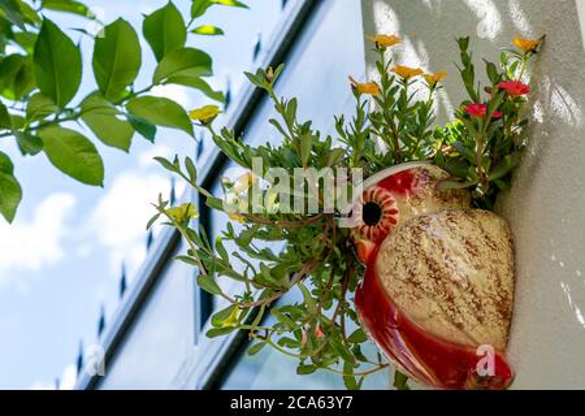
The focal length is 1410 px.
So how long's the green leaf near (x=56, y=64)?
0.07 metres
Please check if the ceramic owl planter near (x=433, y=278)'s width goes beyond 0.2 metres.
no
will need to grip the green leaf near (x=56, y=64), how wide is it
0.04 metres
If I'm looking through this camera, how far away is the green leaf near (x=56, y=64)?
1.16 metres
